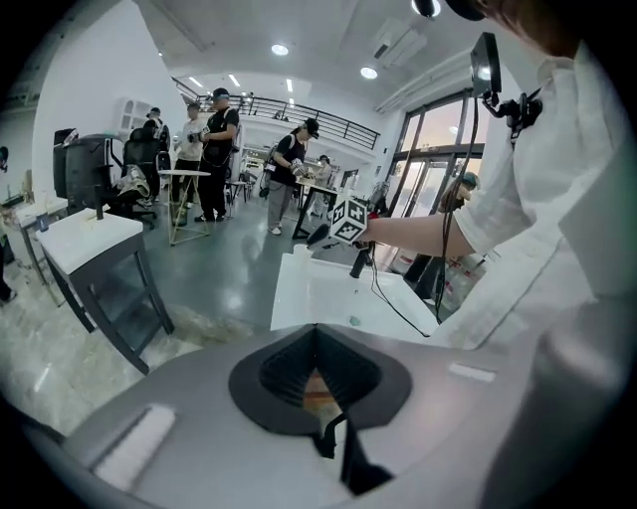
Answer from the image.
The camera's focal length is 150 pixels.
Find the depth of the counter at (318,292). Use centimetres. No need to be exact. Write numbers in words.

Forty-seven centimetres.

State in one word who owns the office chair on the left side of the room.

Unknown

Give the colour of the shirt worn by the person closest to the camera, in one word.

White

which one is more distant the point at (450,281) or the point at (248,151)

The point at (248,151).

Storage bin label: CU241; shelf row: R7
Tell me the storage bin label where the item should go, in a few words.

Bin CU241

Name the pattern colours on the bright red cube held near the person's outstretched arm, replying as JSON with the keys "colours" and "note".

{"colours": ["black", "white"], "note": "The cube is not bright red; it has a black and white marker pattern."}

